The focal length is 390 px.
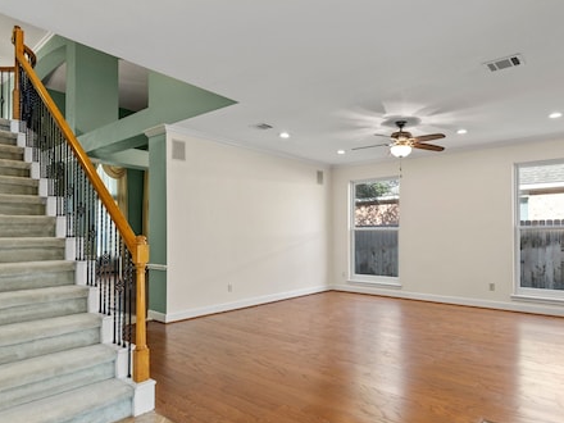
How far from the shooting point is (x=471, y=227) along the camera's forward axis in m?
6.09

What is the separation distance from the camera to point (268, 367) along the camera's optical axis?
353cm

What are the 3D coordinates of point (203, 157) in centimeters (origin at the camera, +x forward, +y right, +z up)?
(588, -113, 80)

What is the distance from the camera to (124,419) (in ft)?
8.58

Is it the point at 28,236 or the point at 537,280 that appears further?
the point at 537,280

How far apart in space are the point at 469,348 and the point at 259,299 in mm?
3541

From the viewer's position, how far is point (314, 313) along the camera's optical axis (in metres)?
5.76

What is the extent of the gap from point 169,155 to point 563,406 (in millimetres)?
5106

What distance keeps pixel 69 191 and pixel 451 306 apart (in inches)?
217

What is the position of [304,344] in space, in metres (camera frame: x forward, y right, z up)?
(4.21, 0.26, -1.47)

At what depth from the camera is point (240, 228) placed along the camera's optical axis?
6.32 meters

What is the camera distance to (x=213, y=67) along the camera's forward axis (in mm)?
3486

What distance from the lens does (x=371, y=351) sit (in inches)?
152

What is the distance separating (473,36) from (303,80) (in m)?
1.52

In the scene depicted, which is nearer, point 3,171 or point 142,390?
point 142,390

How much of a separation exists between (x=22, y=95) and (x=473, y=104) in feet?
17.2

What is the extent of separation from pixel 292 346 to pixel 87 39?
3323 mm

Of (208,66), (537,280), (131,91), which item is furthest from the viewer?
(131,91)

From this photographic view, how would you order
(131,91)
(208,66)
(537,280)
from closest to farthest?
(208,66)
(537,280)
(131,91)

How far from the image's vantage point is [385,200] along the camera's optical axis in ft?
24.3

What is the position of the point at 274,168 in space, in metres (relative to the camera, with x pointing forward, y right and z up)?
(6.97, -0.10, 0.76)

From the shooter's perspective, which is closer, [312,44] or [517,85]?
[312,44]

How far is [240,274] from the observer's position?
247 inches
